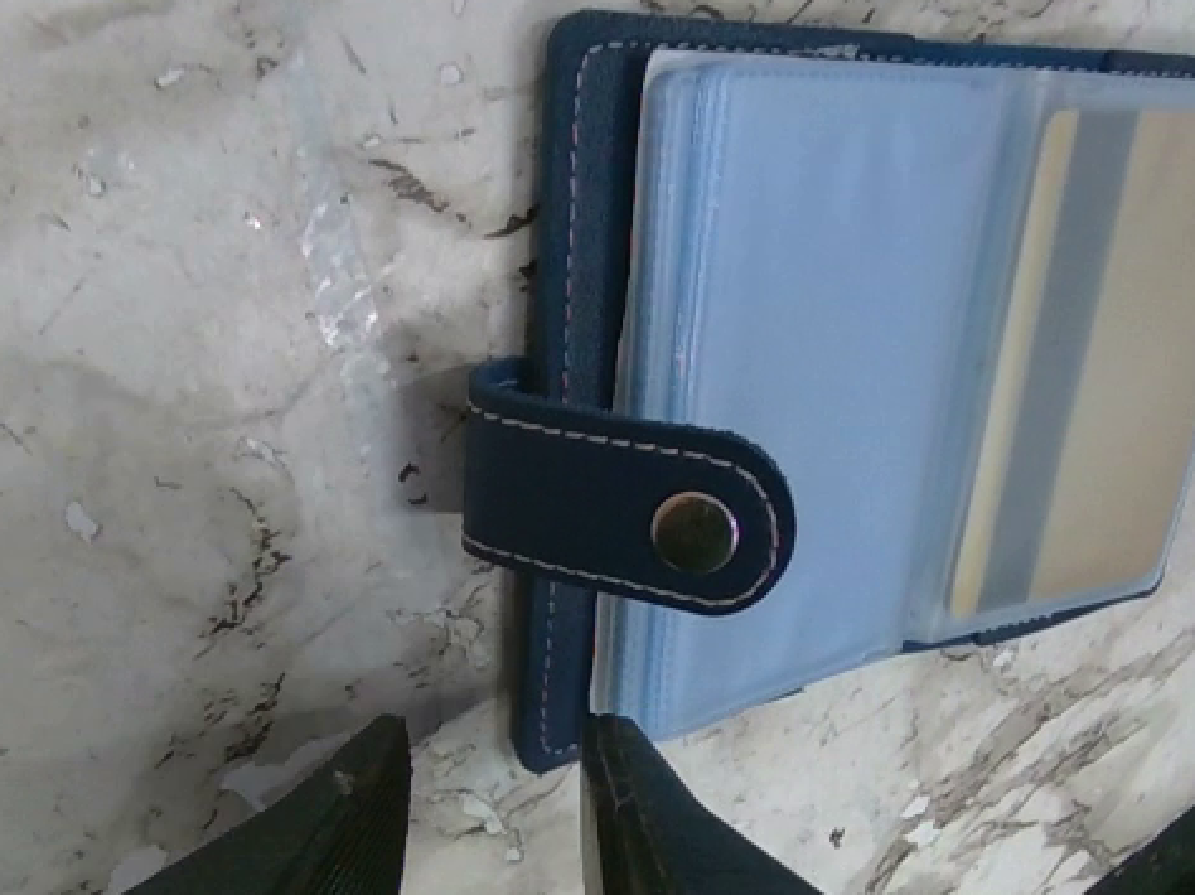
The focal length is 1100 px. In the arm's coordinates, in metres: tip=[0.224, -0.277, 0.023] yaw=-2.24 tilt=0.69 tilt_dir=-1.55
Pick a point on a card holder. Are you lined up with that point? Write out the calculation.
Card holder: at (903, 560)
Going straight down, the gripper lands at: (450, 697)
Gap right in the image ≈ 0.079 m
Gap up in the image ≈ 0.008 m
Image right, in the arm's axes = (cos(yaw), sin(yaw)) = (cos(-2.24), sin(-2.24)) = (-0.620, -0.784)
Image up, in the arm's axes = (-sin(yaw), cos(yaw)) = (0.784, -0.620)
Move = gap right × image right + gap up × image up = 0.079 × (-0.620, -0.784) + 0.008 × (0.784, -0.620) = (-0.043, -0.067) m
Goal = tip + move = (0.224, -0.277) + (-0.043, -0.067) = (0.181, -0.344) m
Distance to move = √((-0.043)² + (-0.067)²) = 0.080 m
Lined up (within 0.02 m)? 0.080 ≥ 0.02, so no
